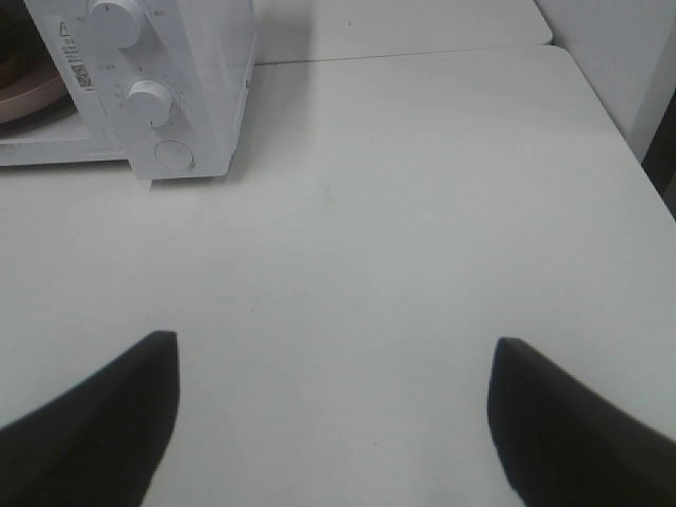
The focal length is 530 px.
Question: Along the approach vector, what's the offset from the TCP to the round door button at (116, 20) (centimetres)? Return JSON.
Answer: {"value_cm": 32.9}

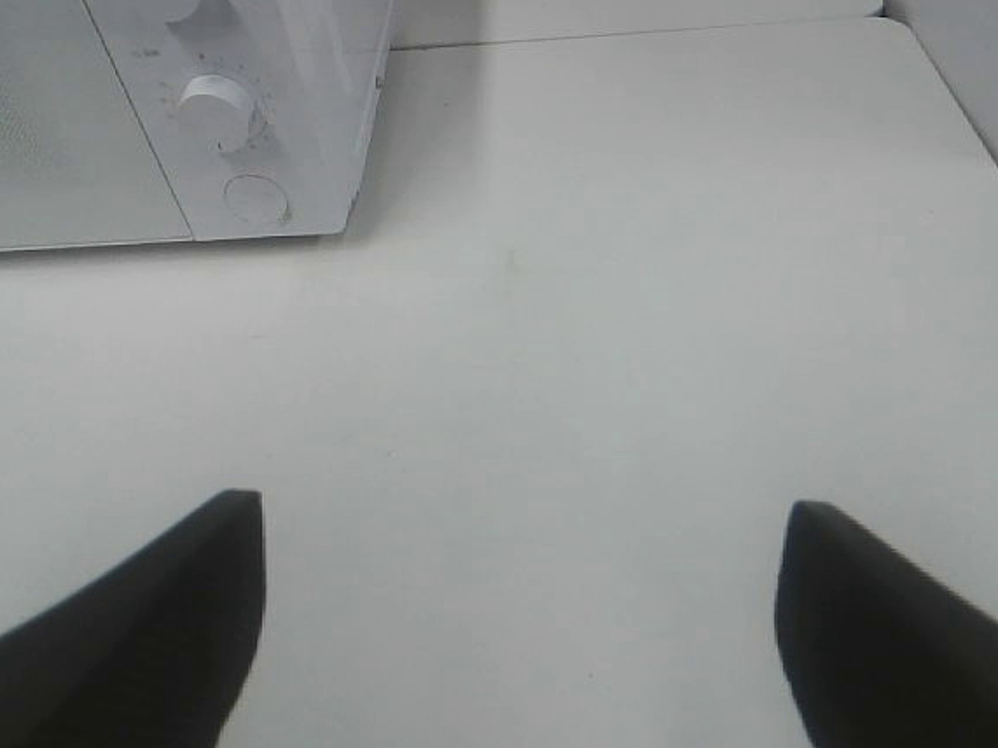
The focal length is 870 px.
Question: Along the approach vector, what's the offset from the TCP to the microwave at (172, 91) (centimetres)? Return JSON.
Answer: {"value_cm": 37.2}

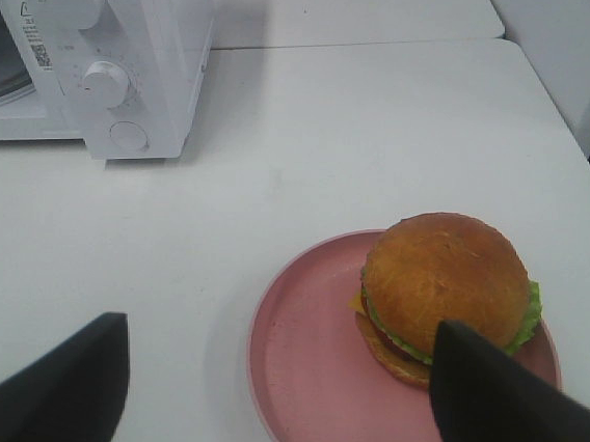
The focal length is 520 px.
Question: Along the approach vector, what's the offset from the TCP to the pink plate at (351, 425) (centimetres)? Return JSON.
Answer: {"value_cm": 16.3}

